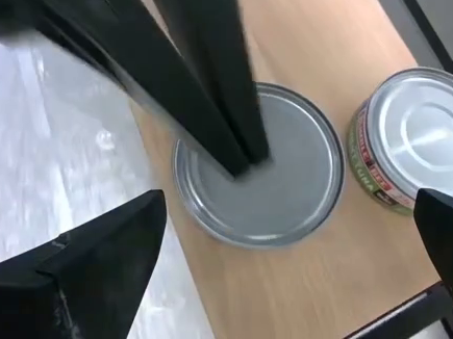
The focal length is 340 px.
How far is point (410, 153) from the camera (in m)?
0.177
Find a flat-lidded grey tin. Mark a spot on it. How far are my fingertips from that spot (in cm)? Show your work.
Where the fingertips would meet: pixel (302, 210), depth ≈ 10.9 cm
Flat-lidded grey tin: pixel (258, 210), depth ≈ 15.5 cm
Ahead = object depth - fingertip depth = 15.5 - 10.9 = 4.6 cm
Right of the fingertips ≈ -1.5 cm
Down from the fingertips ≈ 0.8 cm
Straight-line distance = sqrt(ahead^2 + right^2 + down^2) = sqrt(4.6^2 + (-1.5)^2 + 0.8^2) = 4.9 cm
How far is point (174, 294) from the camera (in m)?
0.303
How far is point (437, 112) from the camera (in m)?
0.187
